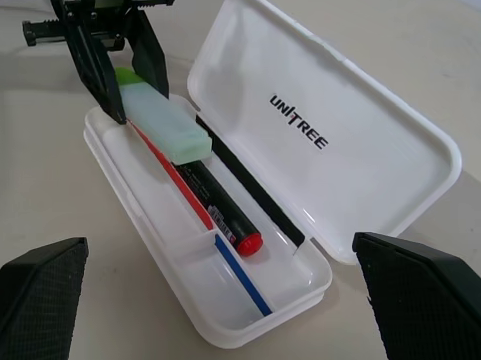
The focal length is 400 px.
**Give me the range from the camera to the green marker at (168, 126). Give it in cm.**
22 centimeters

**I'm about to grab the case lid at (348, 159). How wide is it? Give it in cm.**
9 centimeters

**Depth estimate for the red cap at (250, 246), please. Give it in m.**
0.24 meters

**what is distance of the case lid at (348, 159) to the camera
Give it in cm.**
23 centimeters

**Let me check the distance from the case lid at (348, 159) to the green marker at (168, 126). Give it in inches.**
4 inches

